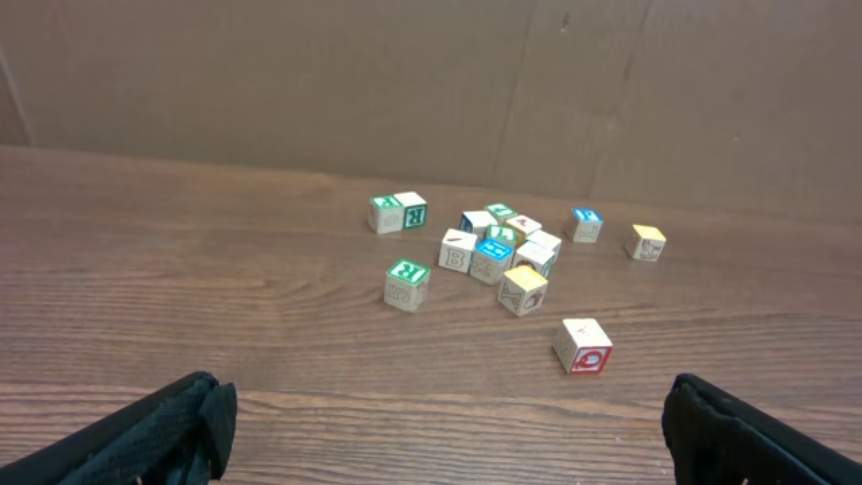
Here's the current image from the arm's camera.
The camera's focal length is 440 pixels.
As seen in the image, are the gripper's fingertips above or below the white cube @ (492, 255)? below
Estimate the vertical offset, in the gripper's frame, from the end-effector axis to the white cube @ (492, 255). down 121mm
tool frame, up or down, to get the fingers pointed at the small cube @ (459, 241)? down
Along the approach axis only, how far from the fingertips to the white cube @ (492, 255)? 298mm
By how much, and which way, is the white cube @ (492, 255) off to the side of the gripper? right 56mm
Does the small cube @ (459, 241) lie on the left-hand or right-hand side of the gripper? right
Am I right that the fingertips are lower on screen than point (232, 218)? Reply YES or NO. YES
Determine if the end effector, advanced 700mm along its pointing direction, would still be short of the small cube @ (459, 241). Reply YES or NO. NO
